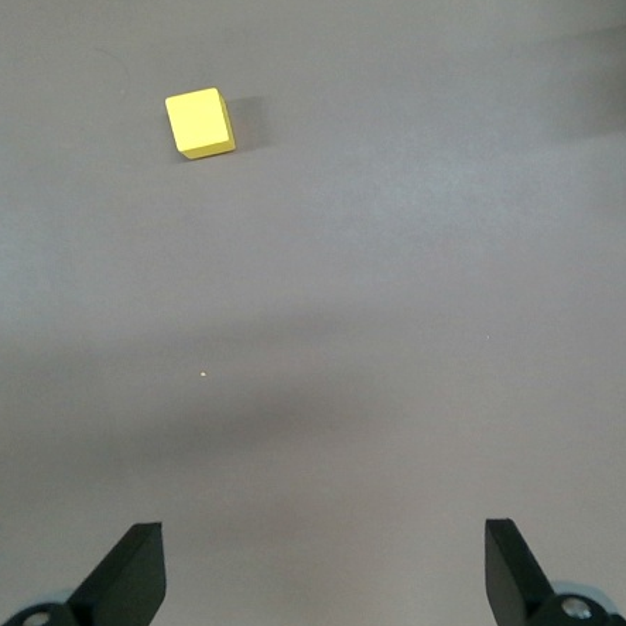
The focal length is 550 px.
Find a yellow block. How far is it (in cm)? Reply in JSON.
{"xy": [198, 116], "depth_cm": 50.2}
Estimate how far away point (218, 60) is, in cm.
54.4
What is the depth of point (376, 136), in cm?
55.4
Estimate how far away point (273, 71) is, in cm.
54.6
